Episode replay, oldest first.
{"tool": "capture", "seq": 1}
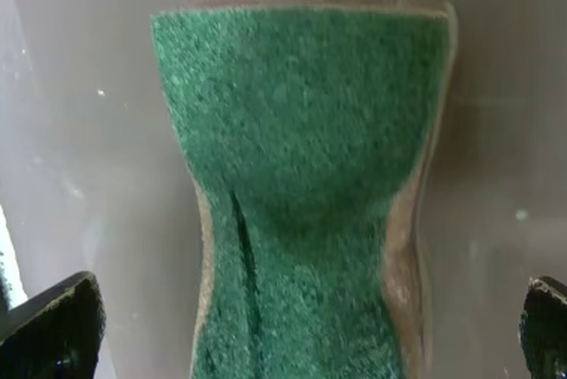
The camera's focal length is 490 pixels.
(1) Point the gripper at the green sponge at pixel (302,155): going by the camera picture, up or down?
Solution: Up.
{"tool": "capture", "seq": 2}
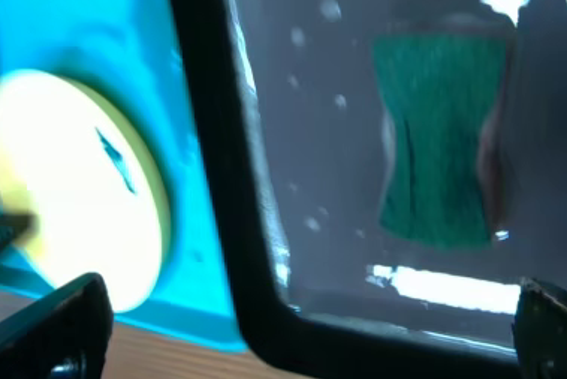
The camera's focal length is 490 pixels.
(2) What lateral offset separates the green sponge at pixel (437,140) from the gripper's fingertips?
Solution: Right by 2.1in.
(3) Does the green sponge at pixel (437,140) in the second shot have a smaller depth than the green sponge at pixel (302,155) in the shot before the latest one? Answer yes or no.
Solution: No.
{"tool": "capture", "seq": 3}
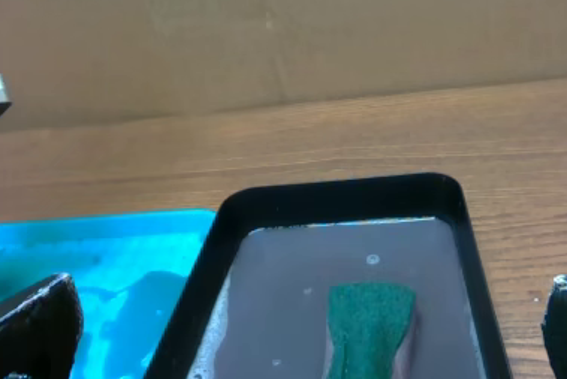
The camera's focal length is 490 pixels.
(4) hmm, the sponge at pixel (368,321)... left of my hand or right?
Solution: Right.
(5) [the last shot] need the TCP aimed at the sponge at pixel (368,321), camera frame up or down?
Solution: Down.
